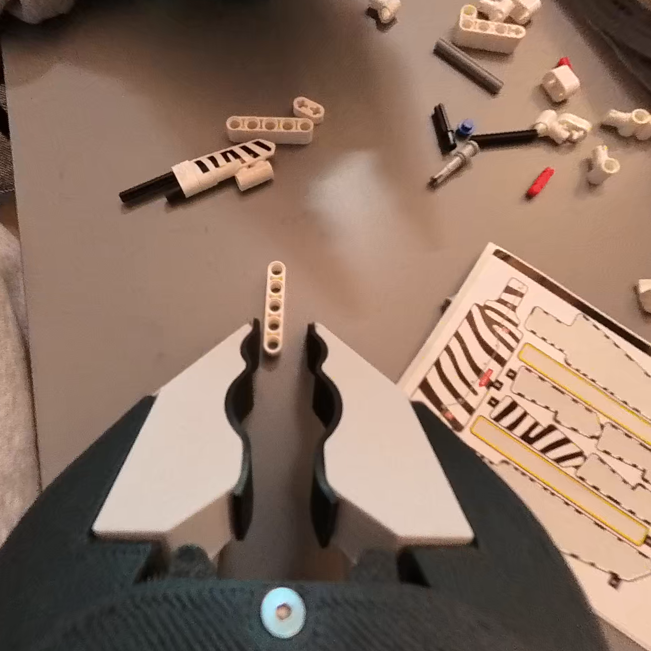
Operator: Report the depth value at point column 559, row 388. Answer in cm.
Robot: About 15.9 centimetres.
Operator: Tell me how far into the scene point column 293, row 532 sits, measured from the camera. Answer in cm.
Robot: Somewhere near 13.4 centimetres.
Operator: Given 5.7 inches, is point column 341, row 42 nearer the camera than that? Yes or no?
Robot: No
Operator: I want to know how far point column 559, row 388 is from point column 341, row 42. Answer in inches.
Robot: About 7.6 inches apart.
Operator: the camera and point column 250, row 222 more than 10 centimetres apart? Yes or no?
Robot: Yes
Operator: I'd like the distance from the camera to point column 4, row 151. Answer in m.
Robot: 0.963 metres, roughly.
